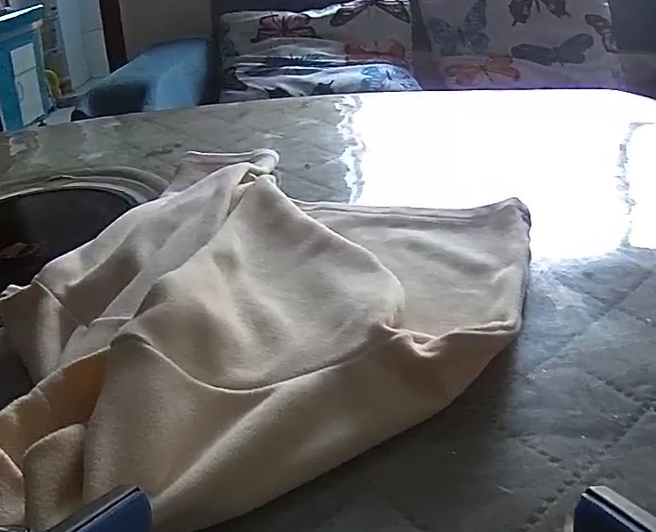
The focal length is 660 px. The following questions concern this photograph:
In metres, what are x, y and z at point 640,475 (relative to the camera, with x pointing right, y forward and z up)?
(0.114, 0.212, -0.074)

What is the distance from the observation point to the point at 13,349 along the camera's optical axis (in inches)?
11.83

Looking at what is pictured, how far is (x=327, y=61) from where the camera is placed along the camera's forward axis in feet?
6.218

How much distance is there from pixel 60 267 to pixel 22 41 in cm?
338.6

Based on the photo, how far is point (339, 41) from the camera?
6.334ft

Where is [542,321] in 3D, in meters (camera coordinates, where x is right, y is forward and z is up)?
(0.103, 0.304, -0.025)

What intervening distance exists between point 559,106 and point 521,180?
0.745 feet

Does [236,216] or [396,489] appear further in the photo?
[236,216]

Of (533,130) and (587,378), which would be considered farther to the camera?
(533,130)

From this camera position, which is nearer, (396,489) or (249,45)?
(396,489)

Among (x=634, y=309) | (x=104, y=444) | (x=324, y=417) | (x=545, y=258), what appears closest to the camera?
(x=104, y=444)

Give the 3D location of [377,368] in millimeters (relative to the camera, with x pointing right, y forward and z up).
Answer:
(17, 225, -35)

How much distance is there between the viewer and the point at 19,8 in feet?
11.872

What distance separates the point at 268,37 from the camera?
6.366 feet

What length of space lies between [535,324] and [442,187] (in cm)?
17.6

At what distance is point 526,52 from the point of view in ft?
6.177

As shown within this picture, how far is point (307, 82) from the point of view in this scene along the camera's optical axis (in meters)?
1.798

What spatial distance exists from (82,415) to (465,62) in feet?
6.284

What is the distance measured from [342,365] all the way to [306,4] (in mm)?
1995

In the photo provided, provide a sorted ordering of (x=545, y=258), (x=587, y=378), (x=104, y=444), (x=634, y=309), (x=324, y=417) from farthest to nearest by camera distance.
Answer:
(x=545, y=258) > (x=634, y=309) > (x=587, y=378) > (x=324, y=417) > (x=104, y=444)

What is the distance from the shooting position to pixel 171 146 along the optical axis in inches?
23.57

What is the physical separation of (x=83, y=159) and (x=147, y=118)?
12.8 centimetres

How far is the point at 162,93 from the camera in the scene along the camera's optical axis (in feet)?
5.100
